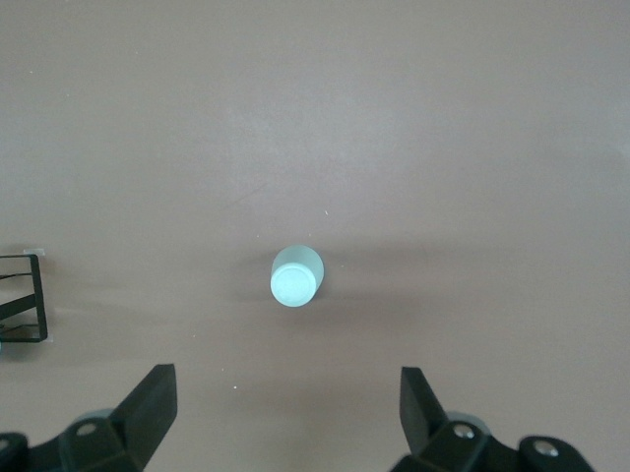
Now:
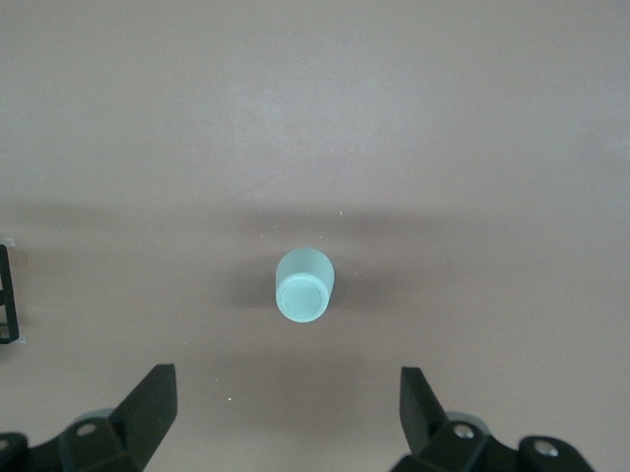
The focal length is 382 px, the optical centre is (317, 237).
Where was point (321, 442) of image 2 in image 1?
[320, 425]
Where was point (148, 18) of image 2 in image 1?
[156, 56]
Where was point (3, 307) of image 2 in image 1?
[34, 309]
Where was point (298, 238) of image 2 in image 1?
[290, 237]
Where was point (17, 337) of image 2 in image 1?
[46, 337]
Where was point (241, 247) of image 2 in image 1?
[241, 247]
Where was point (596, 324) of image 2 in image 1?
[565, 304]
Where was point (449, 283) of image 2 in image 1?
[427, 272]
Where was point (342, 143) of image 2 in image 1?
[324, 151]
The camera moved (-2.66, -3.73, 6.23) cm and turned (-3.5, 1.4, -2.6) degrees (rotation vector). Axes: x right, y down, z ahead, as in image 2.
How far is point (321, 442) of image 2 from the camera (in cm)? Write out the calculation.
Match in image 1: (320, 425)
Lens distortion: small
Without the rotation = (320, 425) rotated by (3.5, -1.4, 2.6) degrees = (303, 397)
Disparity in y = 397 − 442 = -45 px
Pixels from centre = 397 − 237 = 160 px
Depth = (focal length × move down − pixels from centre × move ahead) / disparity = (382 × (-3.73) − 160 × 6.23) / (-45) = (-1424.86 − 996.8) / (-45) = -2421.66 / (-45) = 53.8 cm
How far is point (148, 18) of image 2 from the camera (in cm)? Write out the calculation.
Match in image 1: (156, 56)
Lens distortion: small
Without the rotation = (156, 56) rotated by (3.5, -1.4, 2.6) degrees = (149, 17)
Disparity in x = 149 − 148 = 1 px, too small to triangulate
Depth by eye ≈ 43.1 cm
